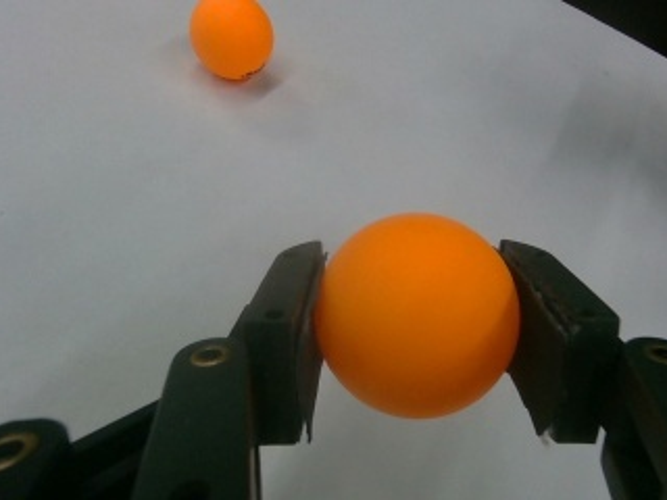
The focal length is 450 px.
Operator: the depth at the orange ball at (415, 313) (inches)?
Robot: about 2.6 in
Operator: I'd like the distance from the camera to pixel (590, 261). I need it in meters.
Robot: about 0.220 m
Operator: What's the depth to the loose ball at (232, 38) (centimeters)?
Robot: about 21.3 cm
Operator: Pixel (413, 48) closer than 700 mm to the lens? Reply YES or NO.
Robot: YES
